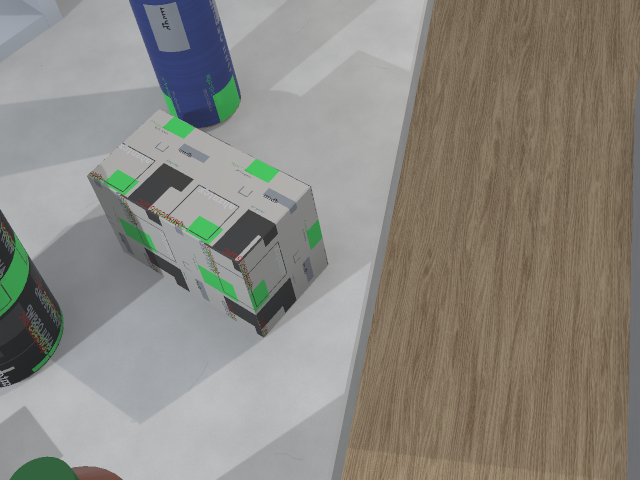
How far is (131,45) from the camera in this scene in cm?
78.4

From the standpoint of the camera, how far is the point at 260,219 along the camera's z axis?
22.01 inches

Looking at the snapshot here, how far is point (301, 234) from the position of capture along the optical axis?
585 mm

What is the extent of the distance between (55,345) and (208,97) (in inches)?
7.80

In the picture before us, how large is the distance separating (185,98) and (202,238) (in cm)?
16.6

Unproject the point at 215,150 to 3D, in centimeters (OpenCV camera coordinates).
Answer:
(-6.2, -5.3, 59.6)

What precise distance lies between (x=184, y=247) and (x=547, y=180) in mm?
1320

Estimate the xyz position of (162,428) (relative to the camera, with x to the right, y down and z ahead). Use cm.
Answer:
(-9.0, 10.7, 57.6)

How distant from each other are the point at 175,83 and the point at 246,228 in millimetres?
167

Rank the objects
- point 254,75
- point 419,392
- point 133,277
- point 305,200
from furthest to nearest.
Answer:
point 419,392
point 254,75
point 133,277
point 305,200

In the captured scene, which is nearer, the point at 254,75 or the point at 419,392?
the point at 254,75

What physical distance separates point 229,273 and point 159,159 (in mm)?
87

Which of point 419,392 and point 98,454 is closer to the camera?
point 98,454

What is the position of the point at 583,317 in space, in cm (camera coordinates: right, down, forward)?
(42.3, 12.4, 162.3)

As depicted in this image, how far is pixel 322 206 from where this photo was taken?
659 millimetres

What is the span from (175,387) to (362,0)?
1.147 feet

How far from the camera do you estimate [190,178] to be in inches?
23.03

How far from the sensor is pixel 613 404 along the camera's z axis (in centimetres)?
152.4

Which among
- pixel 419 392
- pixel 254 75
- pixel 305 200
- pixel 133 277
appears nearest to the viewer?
pixel 305 200

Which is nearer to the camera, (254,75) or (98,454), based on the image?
(98,454)

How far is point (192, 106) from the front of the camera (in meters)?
0.695

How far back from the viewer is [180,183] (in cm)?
58.4

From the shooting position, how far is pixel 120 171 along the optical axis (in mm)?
596
